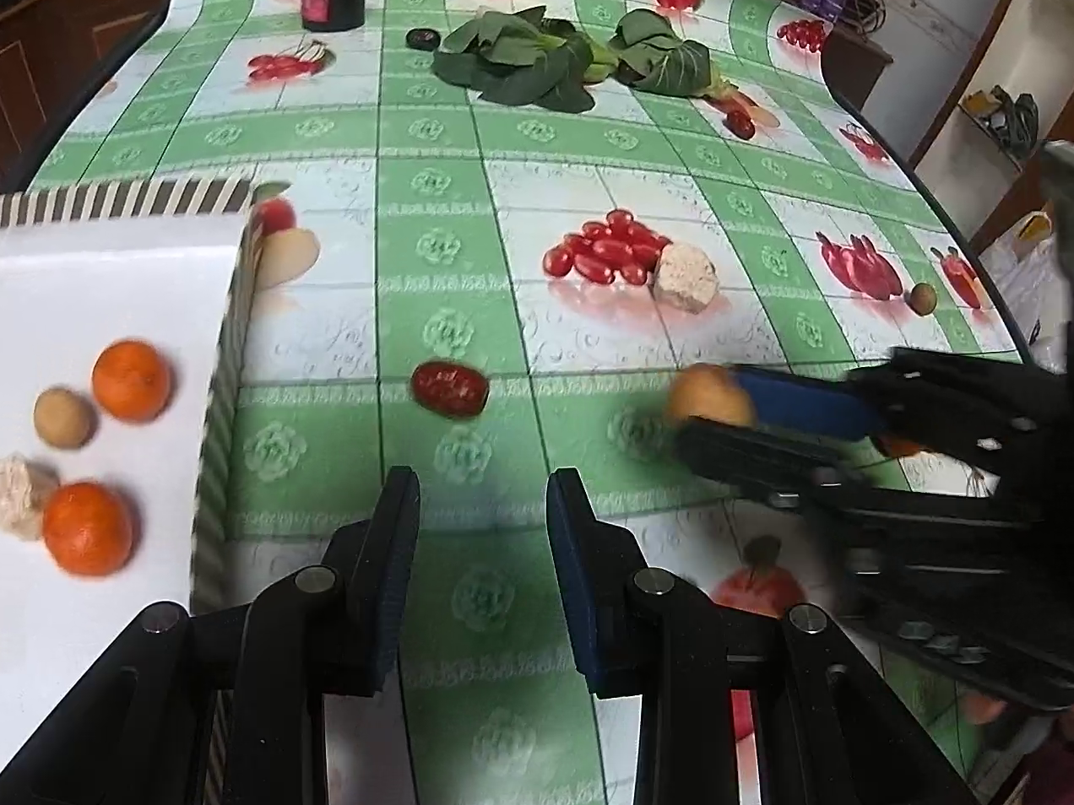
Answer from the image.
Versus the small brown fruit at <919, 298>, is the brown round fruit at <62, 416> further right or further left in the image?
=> Left
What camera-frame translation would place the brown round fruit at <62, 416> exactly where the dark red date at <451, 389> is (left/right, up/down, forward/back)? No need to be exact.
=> 14 centimeters to the right; 1 centimeter up; 4 centimeters forward
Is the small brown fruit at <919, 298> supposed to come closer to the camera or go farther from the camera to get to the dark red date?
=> Closer
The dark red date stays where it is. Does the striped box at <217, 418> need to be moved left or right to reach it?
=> Right
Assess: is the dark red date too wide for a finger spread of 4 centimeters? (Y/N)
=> N
